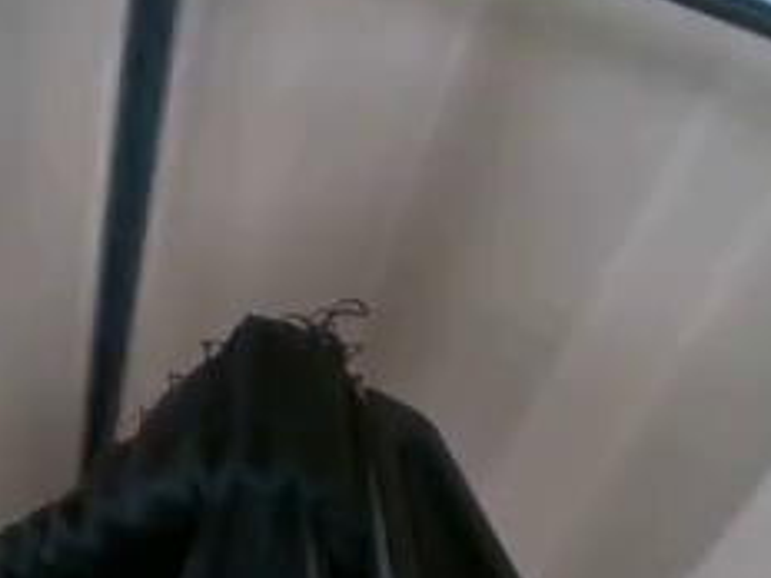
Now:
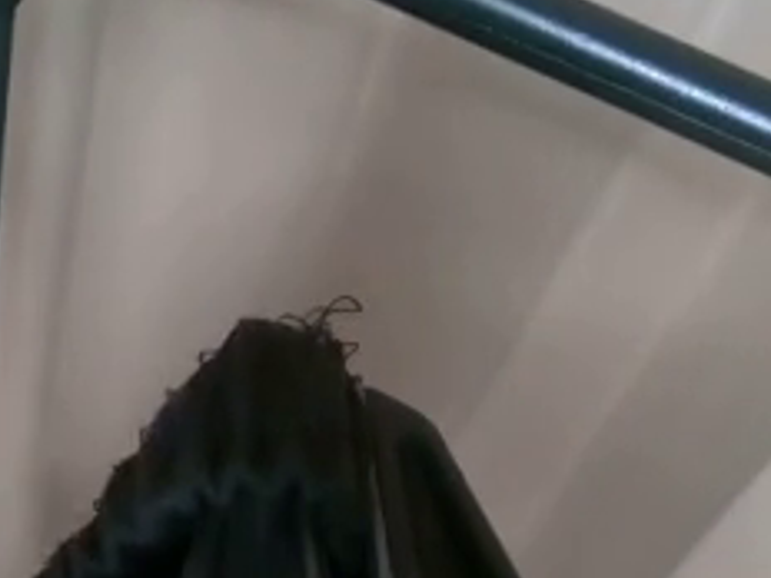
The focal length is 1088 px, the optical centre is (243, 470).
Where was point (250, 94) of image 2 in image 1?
[351, 61]
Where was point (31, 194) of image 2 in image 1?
hidden
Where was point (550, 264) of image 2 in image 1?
[630, 207]
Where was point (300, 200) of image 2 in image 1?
[394, 160]
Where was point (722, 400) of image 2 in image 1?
out of view
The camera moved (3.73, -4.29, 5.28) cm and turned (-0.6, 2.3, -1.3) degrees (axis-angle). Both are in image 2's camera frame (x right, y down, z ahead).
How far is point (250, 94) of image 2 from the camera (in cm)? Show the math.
Same point in image 1: (351, 61)
Lens distortion: small
With the camera's turn undone = (351, 61) rotated by (0.6, -2.3, 1.3) degrees = (317, 51)
Parallax in x = 317 − 250 = 67 px
Pixels from centre = 317 − 243 = 74 px
Depth = (focal length × move right − pixels from centre × move ahead) / parallax = (1088 × 3.73 − 74 × 5.28) / 67 = (4058.24 − 390.72) / 67 = 3667.52 / 67 = 54.7 cm
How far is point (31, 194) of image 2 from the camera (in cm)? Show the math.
Same point in image 1: hidden, so can't triangulate
Depth ≈ 64.5 cm
